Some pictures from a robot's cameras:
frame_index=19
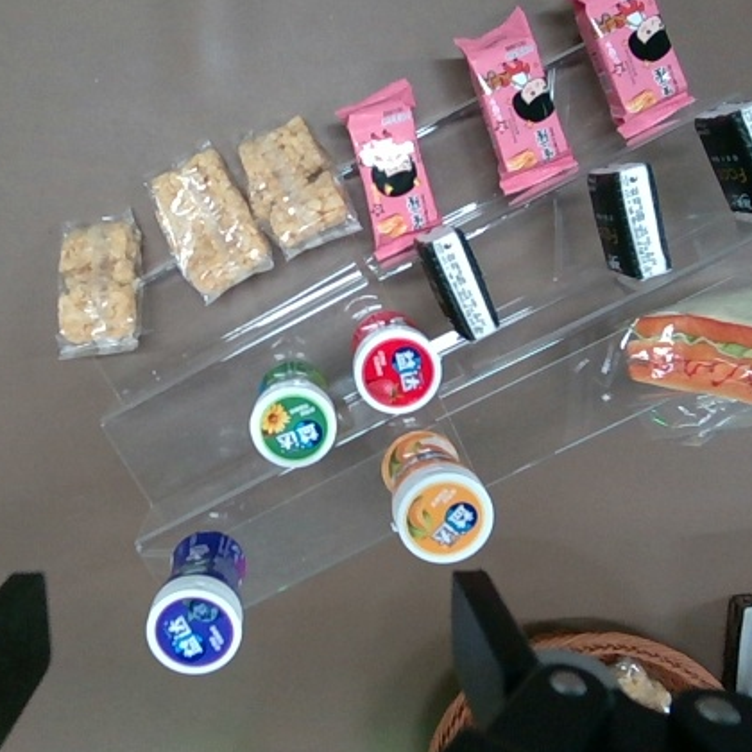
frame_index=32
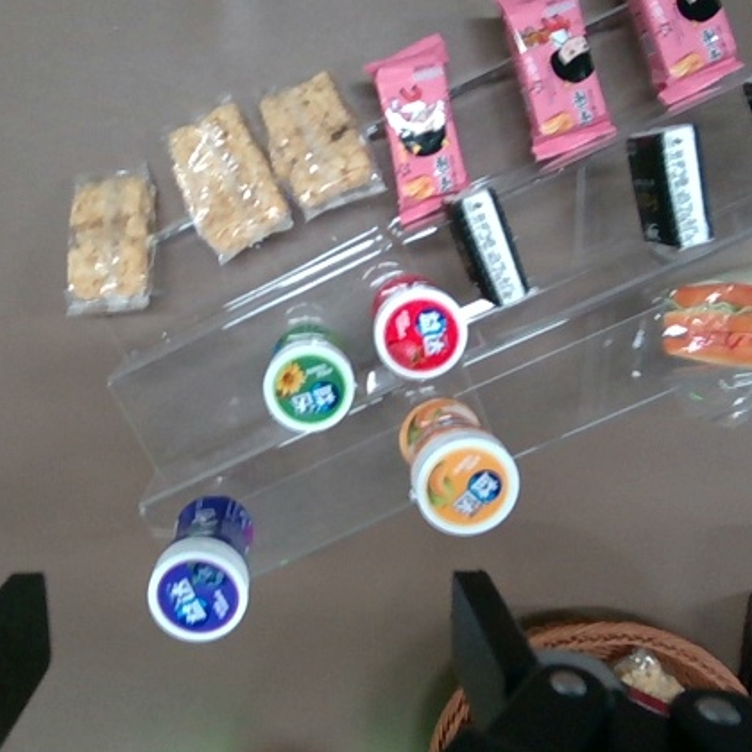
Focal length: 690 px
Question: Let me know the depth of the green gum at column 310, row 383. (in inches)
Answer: I'd say 16.5 inches.

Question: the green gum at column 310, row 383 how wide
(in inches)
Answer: Something like 2.2 inches.

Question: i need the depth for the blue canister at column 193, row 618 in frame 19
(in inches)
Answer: It's 15.6 inches away.

